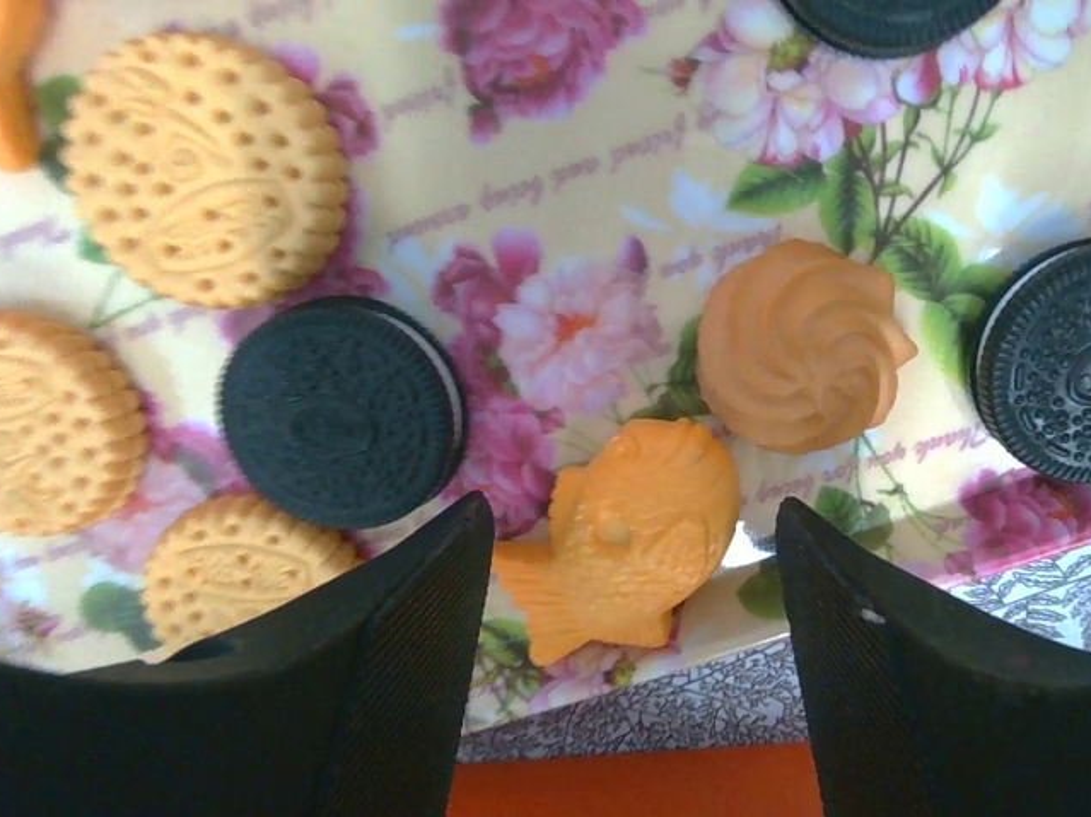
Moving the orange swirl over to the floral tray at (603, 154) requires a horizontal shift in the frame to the left.
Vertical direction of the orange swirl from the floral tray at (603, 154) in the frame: down
